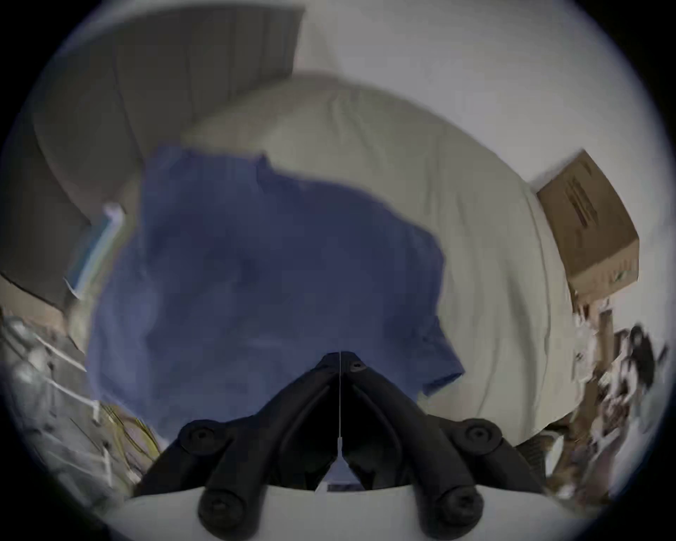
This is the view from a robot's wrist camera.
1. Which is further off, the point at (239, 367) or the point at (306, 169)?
point at (306, 169)
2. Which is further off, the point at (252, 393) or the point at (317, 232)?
point at (317, 232)
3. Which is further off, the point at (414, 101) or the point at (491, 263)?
point at (414, 101)
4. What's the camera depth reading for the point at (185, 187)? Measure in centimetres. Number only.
20.4
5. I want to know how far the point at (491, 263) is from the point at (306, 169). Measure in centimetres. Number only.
37.9
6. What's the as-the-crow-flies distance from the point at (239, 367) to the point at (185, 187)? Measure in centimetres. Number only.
23.8
